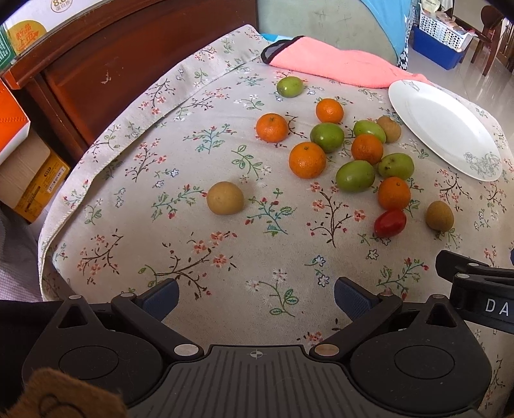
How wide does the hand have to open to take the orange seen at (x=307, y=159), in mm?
The orange seen at (x=307, y=159): about 33 millimetres.
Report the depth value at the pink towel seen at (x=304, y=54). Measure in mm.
Roughly 299 millimetres.
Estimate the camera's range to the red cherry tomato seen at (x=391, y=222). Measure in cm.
Maybe 17.3 centimetres.
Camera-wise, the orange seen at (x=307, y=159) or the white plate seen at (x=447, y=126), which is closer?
Should be the orange.
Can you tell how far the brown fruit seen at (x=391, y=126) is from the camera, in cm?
The depth is 21.5 centimetres.
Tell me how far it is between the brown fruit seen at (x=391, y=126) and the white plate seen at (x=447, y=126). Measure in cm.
Close to 14.2 centimetres.
